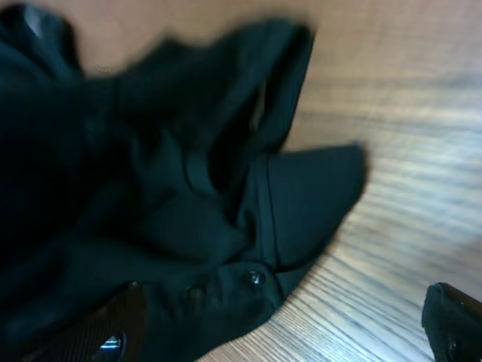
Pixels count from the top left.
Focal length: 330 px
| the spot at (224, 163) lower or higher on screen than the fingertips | higher |
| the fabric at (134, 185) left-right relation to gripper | left |
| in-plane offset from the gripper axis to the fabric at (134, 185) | 0.129 m to the left, then 0.048 m down |
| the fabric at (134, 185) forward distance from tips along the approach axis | 0.176 m |
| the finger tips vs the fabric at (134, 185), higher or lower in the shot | lower |
